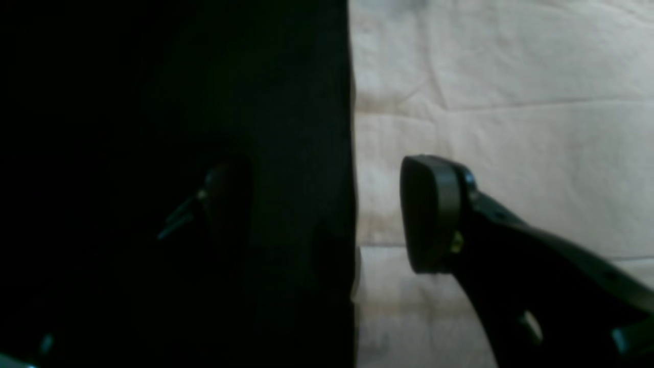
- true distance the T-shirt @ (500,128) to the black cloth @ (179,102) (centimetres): 23.7
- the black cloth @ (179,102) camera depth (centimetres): 20.4
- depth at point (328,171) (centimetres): 19.7
